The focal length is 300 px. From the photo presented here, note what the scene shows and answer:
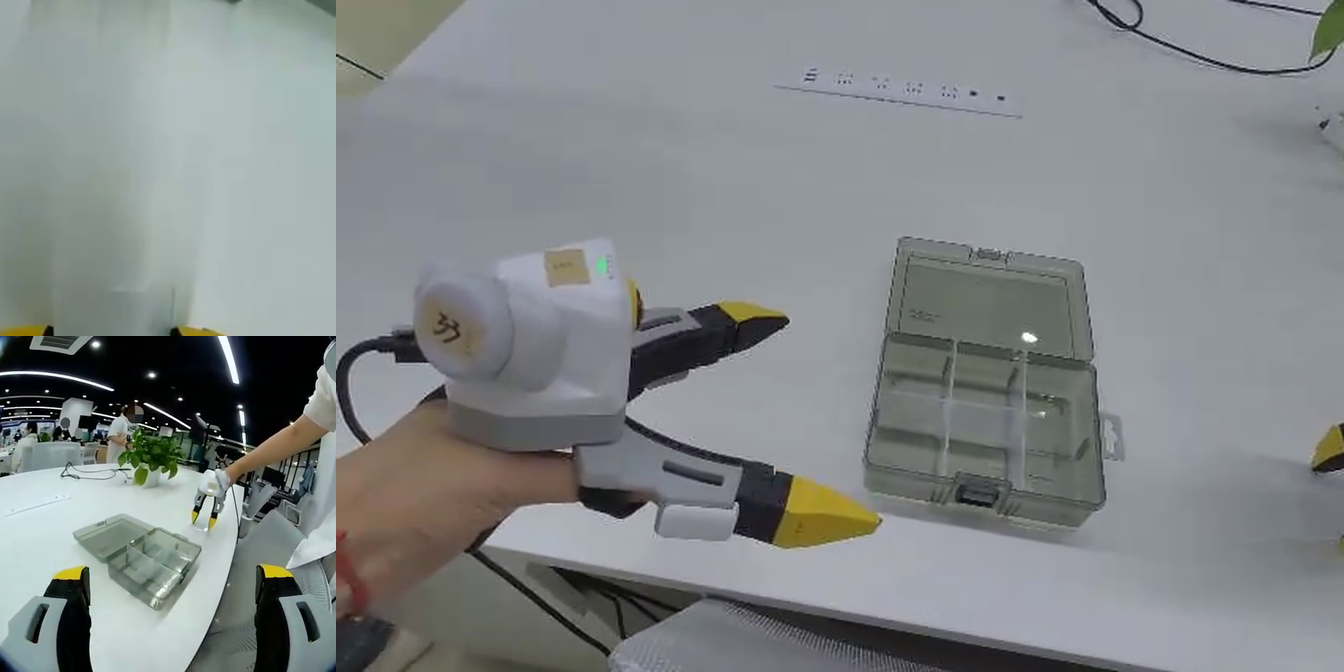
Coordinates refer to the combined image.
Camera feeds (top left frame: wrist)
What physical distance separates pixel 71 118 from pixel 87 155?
19 mm

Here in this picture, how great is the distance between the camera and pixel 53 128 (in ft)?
0.405

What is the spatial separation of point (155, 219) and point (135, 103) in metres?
0.053

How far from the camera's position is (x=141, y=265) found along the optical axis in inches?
4.70

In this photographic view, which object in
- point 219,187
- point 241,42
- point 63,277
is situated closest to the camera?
point 63,277

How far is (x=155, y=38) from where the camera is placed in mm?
143

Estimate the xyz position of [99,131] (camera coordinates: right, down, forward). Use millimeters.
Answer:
(-30, -16, 127)

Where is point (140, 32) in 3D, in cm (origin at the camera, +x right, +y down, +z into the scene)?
(-1.2, -7.1, 14.2)

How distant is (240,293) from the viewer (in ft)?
0.412

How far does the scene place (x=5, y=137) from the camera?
118mm

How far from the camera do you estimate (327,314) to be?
0.133 m

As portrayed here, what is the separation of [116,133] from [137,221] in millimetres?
40

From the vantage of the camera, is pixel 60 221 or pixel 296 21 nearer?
pixel 60 221

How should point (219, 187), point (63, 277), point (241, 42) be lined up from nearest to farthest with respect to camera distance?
point (63, 277), point (219, 187), point (241, 42)

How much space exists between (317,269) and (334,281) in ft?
0.053

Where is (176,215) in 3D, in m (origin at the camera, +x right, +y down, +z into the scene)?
(0.004, 0.020, 0.126)

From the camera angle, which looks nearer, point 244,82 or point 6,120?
point 6,120

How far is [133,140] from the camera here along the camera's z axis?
0.129 metres

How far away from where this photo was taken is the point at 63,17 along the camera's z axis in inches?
5.37

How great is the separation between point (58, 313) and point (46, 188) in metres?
0.054

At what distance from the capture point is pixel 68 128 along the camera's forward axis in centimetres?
12.5

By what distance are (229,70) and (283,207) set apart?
0.242ft
